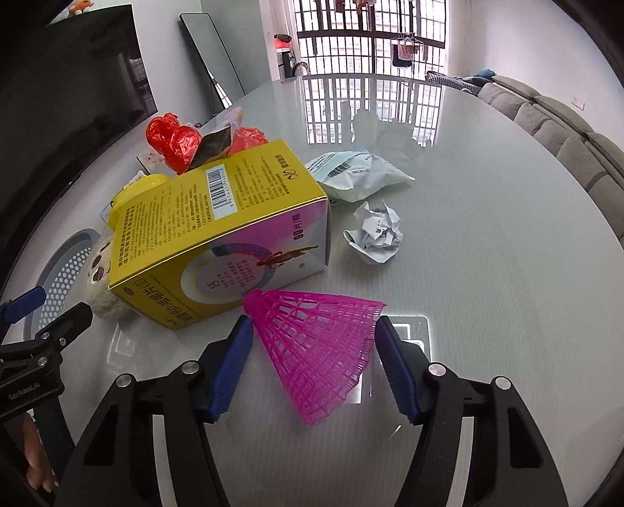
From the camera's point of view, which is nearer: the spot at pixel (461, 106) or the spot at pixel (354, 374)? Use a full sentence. Of the spot at pixel (461, 106) and the spot at pixel (354, 374), nearest the camera position is the spot at pixel (354, 374).
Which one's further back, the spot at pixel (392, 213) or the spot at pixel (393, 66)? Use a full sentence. Seen from the camera, of the spot at pixel (392, 213) and the spot at pixel (393, 66) the further one is the spot at pixel (393, 66).
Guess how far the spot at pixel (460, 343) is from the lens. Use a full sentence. Measured from the camera, the spot at pixel (460, 343) is 11.7cm away.
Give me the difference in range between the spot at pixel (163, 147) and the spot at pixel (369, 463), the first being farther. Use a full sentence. Compared with the spot at pixel (369, 463), the spot at pixel (163, 147) is farther from the lens by 7.0cm.
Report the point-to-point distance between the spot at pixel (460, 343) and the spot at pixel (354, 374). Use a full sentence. The Euclidean distance from the spot at pixel (460, 343) to the spot at pixel (354, 374) measures 6.8cm.
